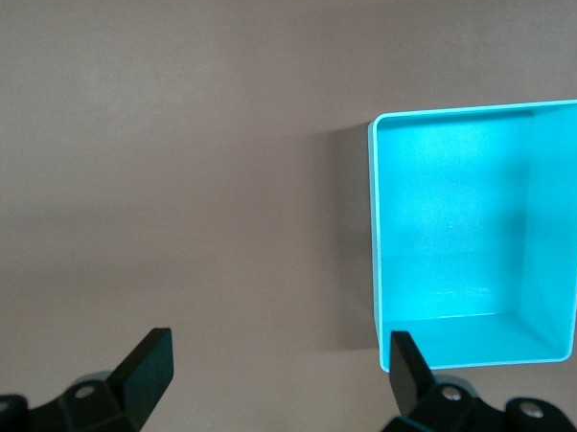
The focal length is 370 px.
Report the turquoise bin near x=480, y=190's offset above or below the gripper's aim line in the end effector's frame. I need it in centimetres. 3.7 cm up
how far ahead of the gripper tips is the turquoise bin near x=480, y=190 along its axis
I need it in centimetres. 35.6 cm
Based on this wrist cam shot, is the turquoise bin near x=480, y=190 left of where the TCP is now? Nope
